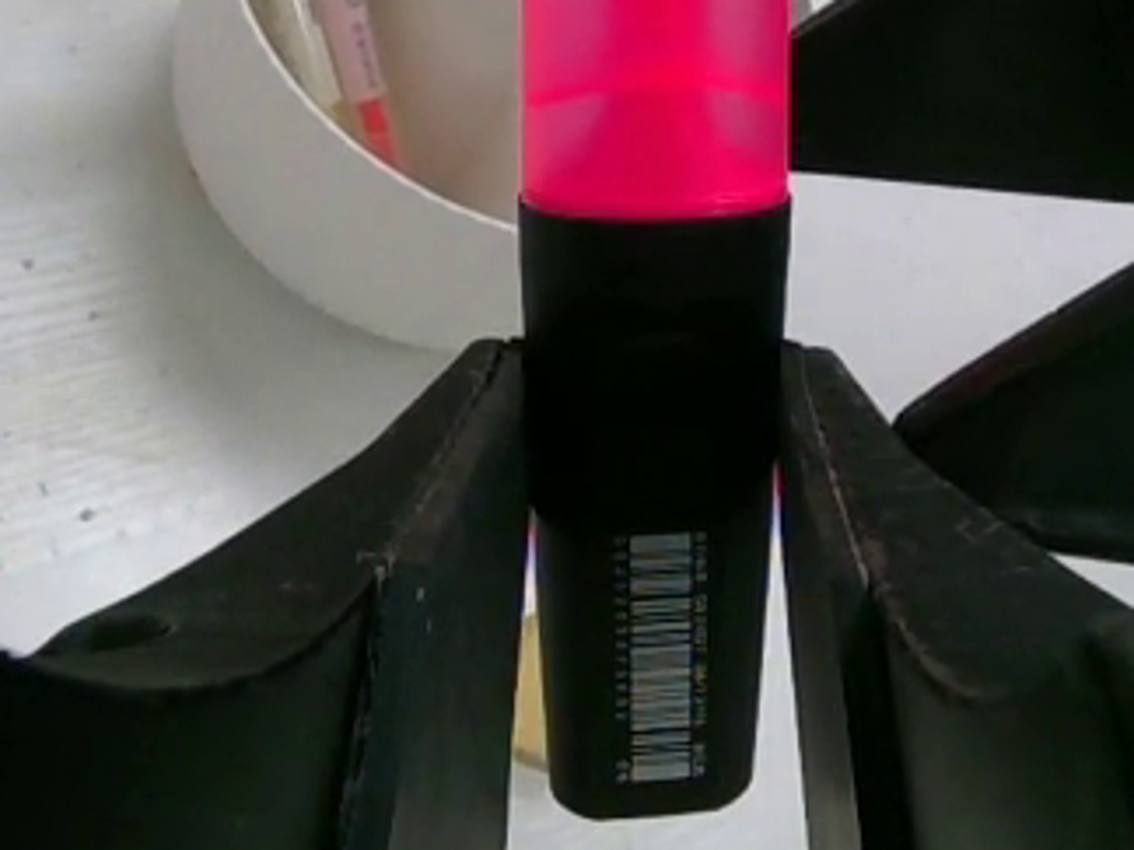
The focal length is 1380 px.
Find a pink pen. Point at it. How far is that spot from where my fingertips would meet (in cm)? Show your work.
Where the fingertips would meet: at (663, 372), depth: about 14.9 cm
Pink pen: at (656, 26), depth: about 12.5 cm
Ahead = object depth - fingertip depth = 12.5 - 14.9 = -2.4 cm
Right of the fingertips: about 0.0 cm
Down from the fingertips: about -3.4 cm
Straight-line distance = sqrt(ahead^2 + right^2 + down^2) = sqrt((-2.4)^2 + 0.0^2 + (-3.4)^2) = 4.2 cm
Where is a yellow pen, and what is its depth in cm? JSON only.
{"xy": [299, 43], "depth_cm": 29.5}
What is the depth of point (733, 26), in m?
0.127
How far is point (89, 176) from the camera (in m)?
0.338
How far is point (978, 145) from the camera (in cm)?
19.3
